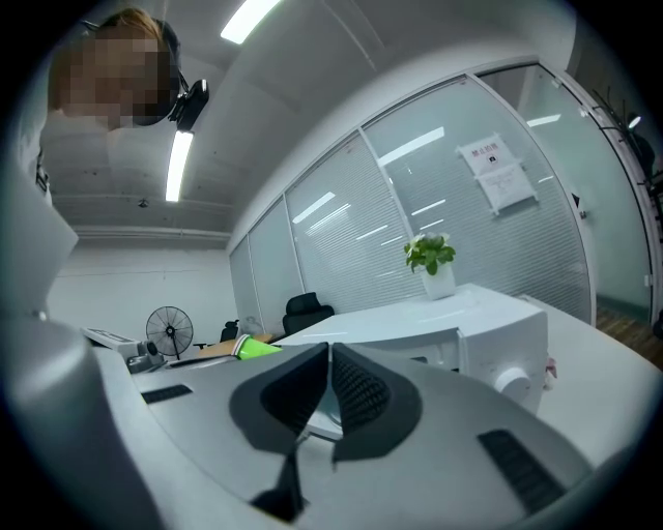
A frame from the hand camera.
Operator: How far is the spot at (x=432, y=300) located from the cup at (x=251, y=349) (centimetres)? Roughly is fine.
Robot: 34
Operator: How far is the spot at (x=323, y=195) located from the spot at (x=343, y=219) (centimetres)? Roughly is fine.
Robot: 35
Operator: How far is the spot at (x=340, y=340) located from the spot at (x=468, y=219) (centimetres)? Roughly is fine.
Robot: 100
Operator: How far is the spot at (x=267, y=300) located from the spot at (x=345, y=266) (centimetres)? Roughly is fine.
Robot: 132
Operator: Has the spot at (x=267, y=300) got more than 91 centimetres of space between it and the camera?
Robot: yes
